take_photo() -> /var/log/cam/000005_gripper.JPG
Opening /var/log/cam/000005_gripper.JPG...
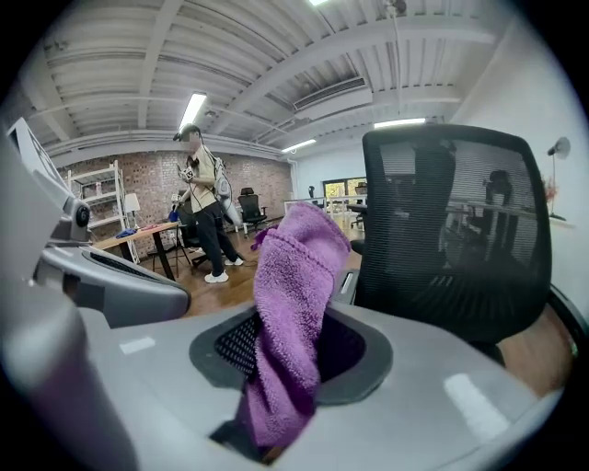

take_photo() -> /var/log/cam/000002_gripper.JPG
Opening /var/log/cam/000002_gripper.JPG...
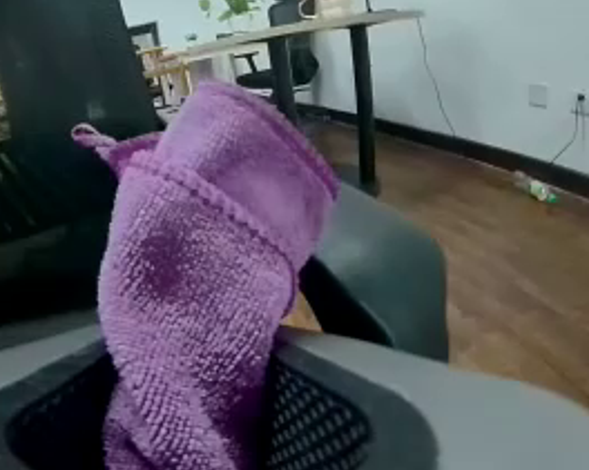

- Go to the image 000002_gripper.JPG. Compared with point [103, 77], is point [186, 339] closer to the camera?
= Yes
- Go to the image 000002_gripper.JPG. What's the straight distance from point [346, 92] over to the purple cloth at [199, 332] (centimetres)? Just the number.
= 263
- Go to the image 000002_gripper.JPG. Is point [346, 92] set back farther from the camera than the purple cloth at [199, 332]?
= Yes
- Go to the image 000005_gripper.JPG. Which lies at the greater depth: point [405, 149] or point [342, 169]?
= point [342, 169]
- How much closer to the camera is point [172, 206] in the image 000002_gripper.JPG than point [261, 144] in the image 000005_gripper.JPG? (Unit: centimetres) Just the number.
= 375
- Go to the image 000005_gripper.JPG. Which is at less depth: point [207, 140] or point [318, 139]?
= point [207, 140]
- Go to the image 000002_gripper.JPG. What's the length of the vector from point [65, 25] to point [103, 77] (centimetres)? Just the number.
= 9
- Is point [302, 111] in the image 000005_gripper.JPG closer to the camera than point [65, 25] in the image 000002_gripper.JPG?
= No
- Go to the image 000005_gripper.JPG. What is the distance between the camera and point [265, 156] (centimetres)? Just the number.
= 448
